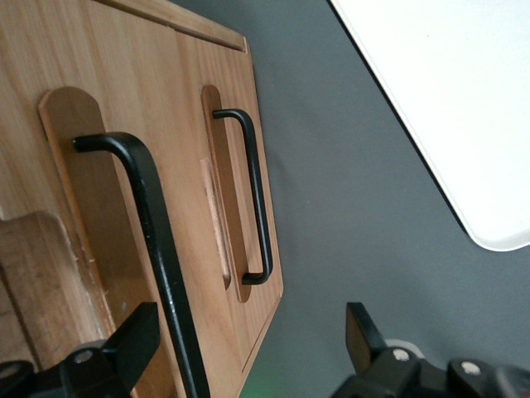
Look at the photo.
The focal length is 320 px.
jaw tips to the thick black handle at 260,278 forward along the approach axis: 15.1cm
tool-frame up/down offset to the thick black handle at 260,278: 4.3cm down
